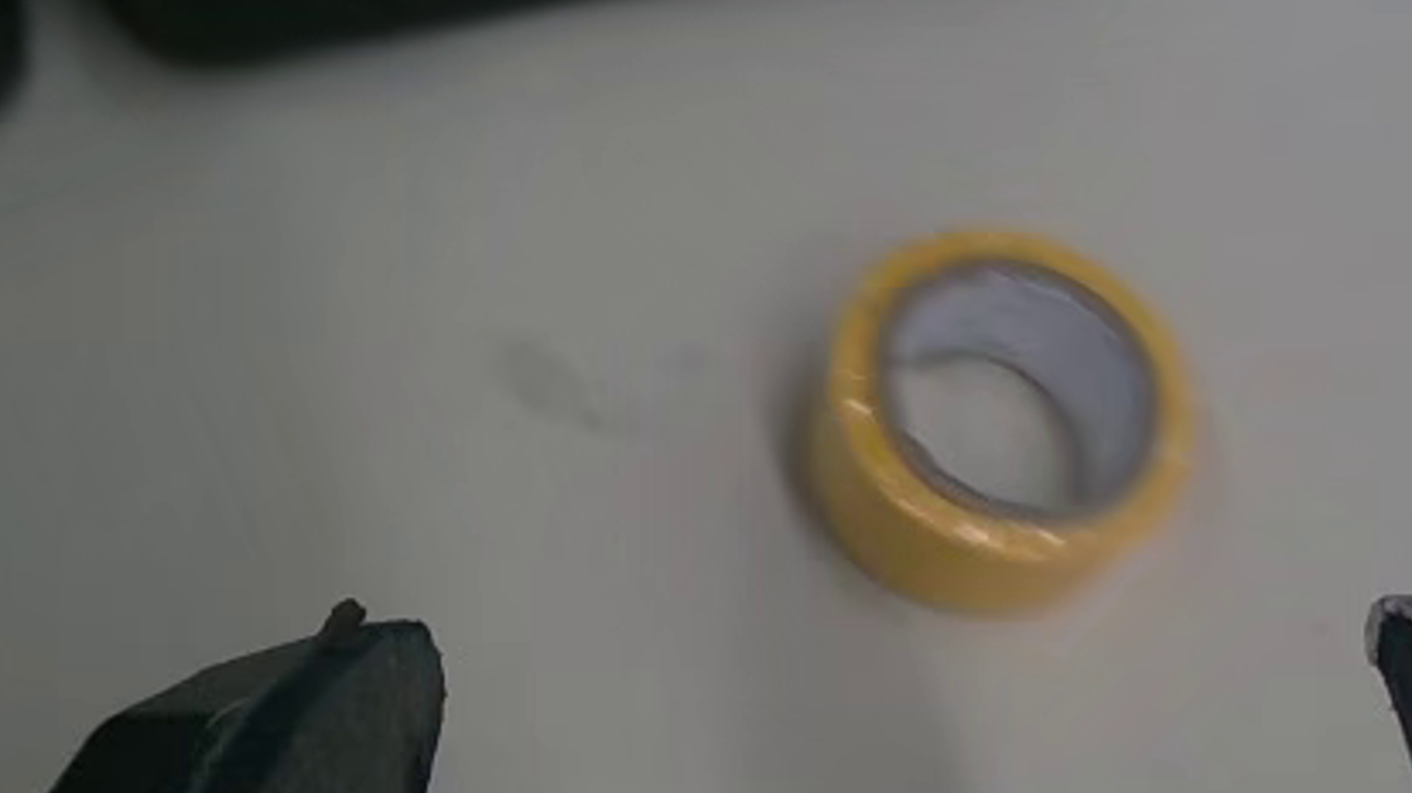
- Let's figure out how wide the yellow tape roll is.
A. 7.9 centimeters B. 4.4 centimeters C. 25.2 centimeters D. 14.1 centimeters
- B
